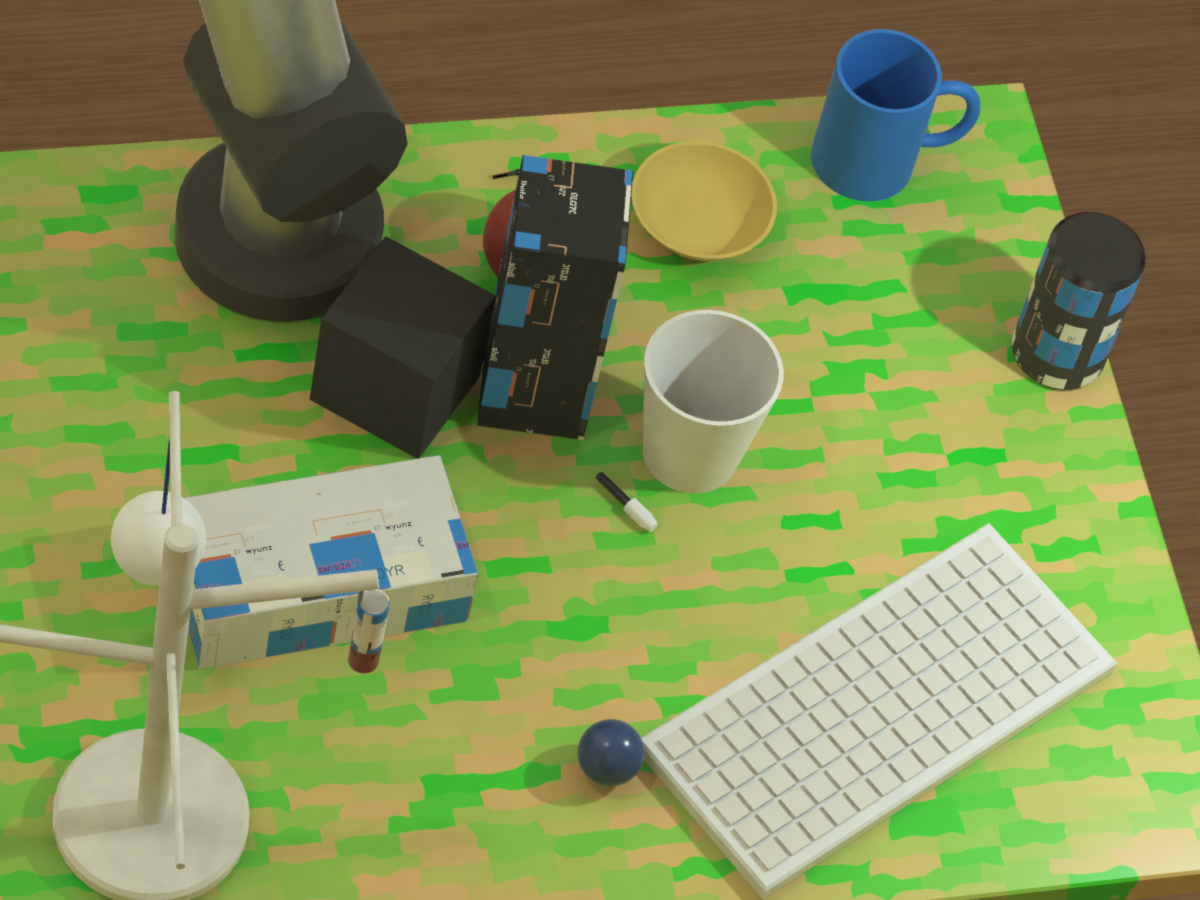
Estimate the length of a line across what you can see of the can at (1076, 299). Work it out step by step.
Physical size ≈ 6.5 cm
Opposite edges: (1032, 283), (1123, 317)
Size in the image = √((1123 − 1032)² + (317 − 283)²) = 97 px
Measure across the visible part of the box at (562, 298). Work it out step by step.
Physical size ≈ 7.8 cm
Opposite edges: (496, 286), (614, 309)
Size in the image = √((614 − 496)² + (309 − 286)²) = 120 px
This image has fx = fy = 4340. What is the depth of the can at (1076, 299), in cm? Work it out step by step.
Depth = focal length × physical size ÷ size in the image = 4340 × 6.5 ÷ 97 = 290.8 cm
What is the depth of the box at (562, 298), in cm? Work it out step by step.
Depth = focal length × physical size ÷ size in the image = 4340 × 7.8 ÷ 120 = 282.1 cm
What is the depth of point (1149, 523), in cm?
290.8
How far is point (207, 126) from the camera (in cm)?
410.9
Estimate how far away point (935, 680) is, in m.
2.794
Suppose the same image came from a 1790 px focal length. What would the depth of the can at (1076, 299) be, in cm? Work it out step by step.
Depth = focal length × physical size ÷ size in the image = 1790 × 6.5 ÷ 97 = 119.9 cm
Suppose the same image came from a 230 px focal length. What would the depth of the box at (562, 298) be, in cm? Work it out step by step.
Depth = focal length × physical size ÷ size in the image = 230 × 7.8 ÷ 120 = 14.9 cm
